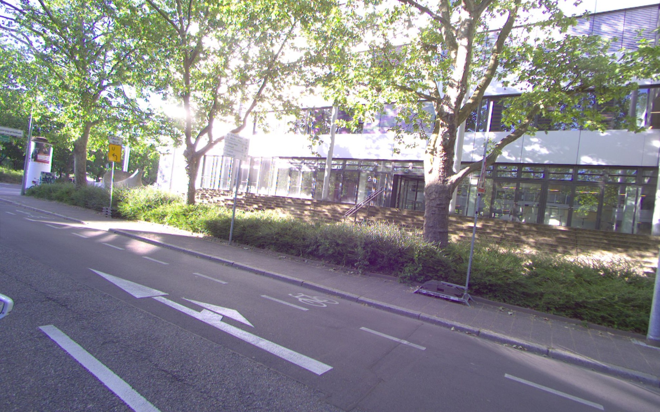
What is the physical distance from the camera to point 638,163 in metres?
15.9

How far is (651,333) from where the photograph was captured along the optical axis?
19.0ft

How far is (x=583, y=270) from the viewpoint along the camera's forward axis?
754 centimetres

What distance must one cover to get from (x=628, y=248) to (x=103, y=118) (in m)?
26.2

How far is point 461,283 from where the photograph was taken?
7.67m

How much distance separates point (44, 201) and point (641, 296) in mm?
26401

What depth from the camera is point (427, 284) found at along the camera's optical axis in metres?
7.57

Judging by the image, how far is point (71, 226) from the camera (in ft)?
39.3

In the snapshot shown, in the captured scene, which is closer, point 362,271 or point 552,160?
point 362,271

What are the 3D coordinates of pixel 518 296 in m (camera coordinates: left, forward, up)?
(-3.96, 7.17, -1.66)

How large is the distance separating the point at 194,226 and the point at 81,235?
137 inches

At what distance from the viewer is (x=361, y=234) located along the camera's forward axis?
9145 mm

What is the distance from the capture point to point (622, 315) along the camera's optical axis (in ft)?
20.7

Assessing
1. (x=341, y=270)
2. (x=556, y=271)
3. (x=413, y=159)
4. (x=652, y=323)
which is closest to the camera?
(x=652, y=323)

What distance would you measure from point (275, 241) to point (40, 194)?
18.6 meters

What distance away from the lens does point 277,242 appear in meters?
10.6

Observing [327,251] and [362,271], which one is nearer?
[362,271]

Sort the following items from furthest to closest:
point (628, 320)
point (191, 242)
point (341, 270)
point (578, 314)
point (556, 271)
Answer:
point (191, 242)
point (341, 270)
point (556, 271)
point (578, 314)
point (628, 320)

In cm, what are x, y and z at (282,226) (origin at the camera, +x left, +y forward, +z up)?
(162, 1126, -36)

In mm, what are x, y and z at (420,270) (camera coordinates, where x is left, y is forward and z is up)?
(-2126, 8052, -1264)

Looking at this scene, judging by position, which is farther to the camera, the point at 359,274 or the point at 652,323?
the point at 359,274

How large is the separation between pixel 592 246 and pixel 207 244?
1362 centimetres

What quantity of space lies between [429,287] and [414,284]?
30.1 inches
